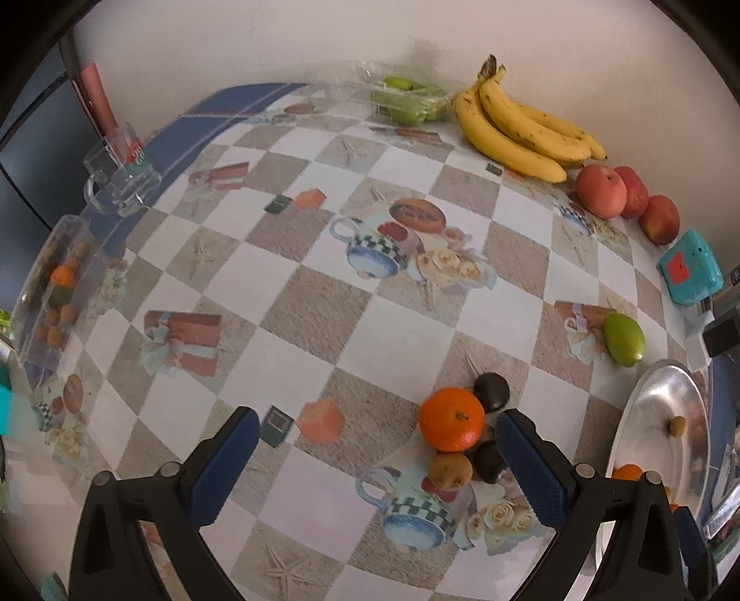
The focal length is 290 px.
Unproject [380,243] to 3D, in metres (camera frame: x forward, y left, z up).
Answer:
(0.228, -0.004, 0.068)

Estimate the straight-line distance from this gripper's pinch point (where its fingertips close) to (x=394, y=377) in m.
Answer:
0.06

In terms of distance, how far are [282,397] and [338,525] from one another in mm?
94

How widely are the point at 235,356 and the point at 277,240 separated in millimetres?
106

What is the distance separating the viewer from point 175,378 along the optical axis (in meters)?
0.18

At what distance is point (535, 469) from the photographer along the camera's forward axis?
0.238ft

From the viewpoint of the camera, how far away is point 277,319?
7.93 inches

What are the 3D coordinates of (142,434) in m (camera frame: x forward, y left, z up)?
(0.160, 0.188, -0.088)

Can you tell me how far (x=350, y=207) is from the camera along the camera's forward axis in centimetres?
24.4

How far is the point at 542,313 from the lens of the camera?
208 mm

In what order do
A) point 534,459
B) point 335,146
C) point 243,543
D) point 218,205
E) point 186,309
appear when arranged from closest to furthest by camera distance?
1. point 534,459
2. point 243,543
3. point 186,309
4. point 218,205
5. point 335,146

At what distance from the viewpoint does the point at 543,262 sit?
0.23 metres

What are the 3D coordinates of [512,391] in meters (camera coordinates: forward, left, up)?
(0.184, -0.099, -0.048)

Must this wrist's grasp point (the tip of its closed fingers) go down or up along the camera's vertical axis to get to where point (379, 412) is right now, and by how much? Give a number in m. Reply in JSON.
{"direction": "down", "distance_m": 0.022}

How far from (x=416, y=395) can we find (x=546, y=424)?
104mm

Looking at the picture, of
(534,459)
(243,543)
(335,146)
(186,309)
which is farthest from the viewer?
(335,146)

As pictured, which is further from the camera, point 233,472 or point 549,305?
point 549,305

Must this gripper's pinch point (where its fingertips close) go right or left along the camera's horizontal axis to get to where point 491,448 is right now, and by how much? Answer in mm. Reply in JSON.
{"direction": "right", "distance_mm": 72}

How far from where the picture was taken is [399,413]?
0.586ft

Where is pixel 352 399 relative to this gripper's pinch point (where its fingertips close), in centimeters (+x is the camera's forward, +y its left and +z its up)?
(5.1, 1.4, -1.4)

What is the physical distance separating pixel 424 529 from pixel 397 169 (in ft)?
1.04

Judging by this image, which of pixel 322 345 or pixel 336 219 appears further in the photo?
pixel 336 219

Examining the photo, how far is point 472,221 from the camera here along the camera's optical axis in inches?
9.47

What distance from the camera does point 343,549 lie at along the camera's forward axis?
0.14 metres

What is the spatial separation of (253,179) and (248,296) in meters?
0.15

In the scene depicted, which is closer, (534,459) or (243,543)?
(534,459)

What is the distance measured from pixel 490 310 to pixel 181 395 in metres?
0.25
